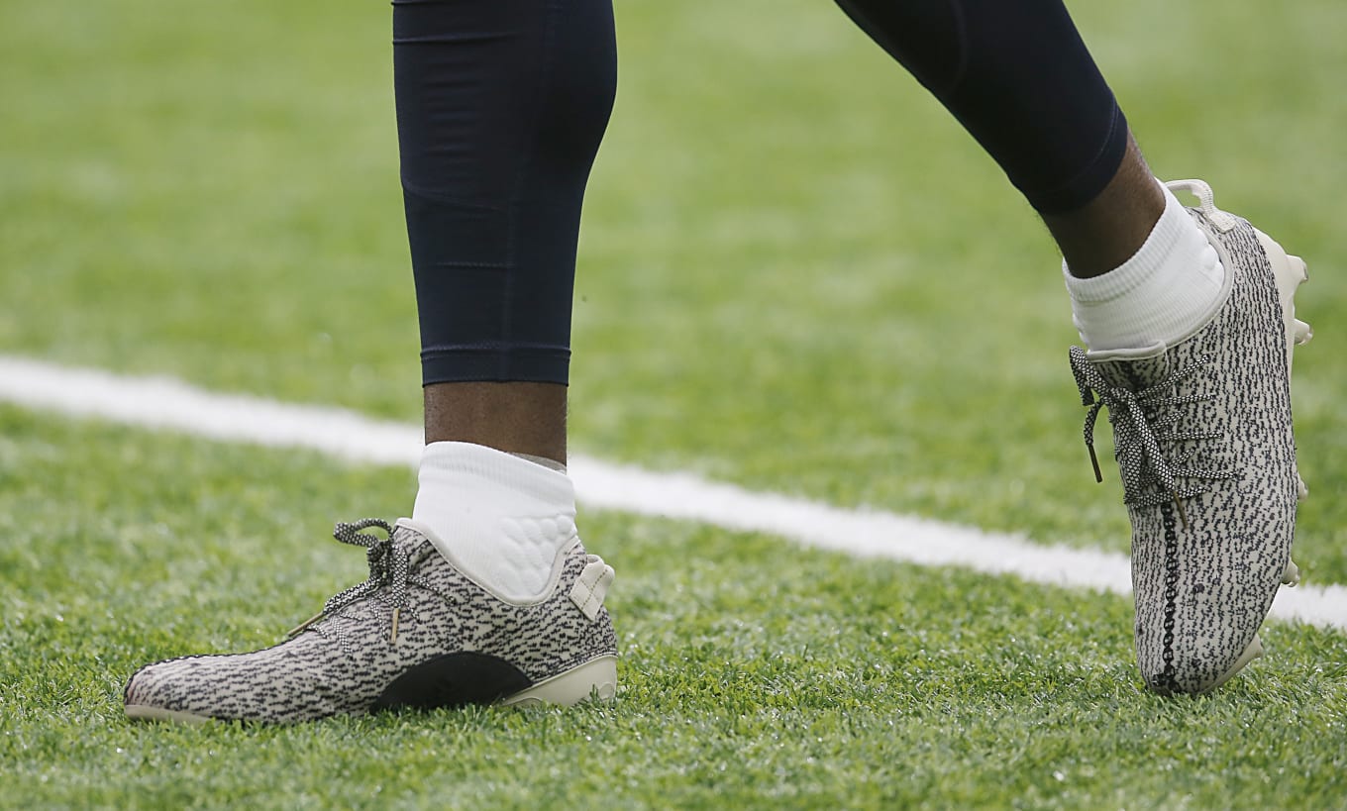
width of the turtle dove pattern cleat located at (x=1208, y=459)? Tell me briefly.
Somewhere near 0.12 m.

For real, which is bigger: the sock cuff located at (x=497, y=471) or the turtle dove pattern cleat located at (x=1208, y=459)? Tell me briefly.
Going with the turtle dove pattern cleat.

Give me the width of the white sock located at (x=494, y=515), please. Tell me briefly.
0.10 m wide.

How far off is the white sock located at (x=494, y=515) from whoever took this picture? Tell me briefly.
Approximately 1.32 m.

